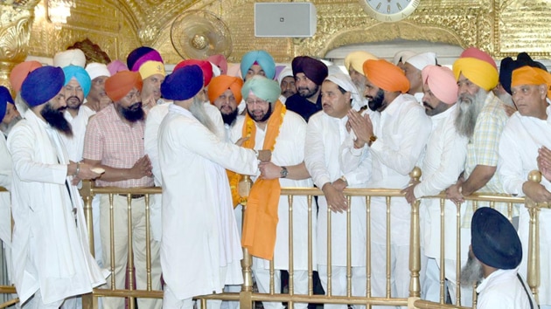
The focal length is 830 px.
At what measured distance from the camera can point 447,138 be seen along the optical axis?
4.88 metres

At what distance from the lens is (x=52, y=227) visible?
475cm

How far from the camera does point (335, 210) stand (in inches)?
200

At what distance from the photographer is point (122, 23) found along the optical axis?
11.2 metres

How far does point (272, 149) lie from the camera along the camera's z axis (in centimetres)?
539

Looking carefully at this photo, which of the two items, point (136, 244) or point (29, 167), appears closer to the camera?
point (29, 167)

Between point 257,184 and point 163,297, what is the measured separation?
912 millimetres

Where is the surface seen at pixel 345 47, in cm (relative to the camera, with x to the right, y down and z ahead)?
(91, -139, 1077)

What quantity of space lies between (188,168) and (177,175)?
8 centimetres

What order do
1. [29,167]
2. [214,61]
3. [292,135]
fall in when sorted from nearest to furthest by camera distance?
[29,167] < [292,135] < [214,61]

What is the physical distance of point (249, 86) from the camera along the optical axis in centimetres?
539

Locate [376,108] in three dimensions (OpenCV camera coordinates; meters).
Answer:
(0.65, -0.30, 5.35)

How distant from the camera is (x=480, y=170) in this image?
4.68 metres

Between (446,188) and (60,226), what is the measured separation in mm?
2244

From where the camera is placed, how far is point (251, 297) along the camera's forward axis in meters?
5.14

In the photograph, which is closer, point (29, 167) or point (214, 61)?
point (29, 167)

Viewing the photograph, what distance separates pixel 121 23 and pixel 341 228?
6816mm

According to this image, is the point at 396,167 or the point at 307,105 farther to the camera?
the point at 307,105

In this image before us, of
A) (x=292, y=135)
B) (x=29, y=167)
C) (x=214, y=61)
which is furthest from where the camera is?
(x=214, y=61)

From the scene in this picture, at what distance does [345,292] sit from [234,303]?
939 millimetres

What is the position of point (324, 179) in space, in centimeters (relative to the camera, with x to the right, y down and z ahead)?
(30, 15, 510)

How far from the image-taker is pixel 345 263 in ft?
17.3

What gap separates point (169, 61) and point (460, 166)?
702 cm
